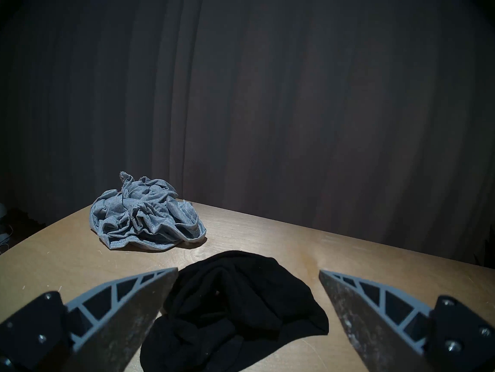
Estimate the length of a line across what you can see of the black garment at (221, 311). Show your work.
Actual span ≈ 10.8 cm
Edges: (200, 261), (245, 367)
Span in the image = √((245 − 200)² + (367 − 261)²) = 115 px
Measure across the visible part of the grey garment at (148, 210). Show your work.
Actual span ≈ 17.9 cm
Edges: (90, 209), (196, 212)
Span in the image = √((196 − 90)² + (212 − 209)²) = 106 px
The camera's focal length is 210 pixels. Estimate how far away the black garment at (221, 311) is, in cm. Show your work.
Depth = focal length × actual span ÷ span in the image = 210 × 10.8 ÷ 115 = 19.7 cm
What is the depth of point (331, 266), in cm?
34.8
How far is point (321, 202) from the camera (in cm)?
100.1
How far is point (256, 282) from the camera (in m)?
0.21
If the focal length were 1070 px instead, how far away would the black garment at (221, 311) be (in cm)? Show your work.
Depth = focal length × actual span ÷ span in the image = 1070 × 10.8 ÷ 115 = 100.5 cm
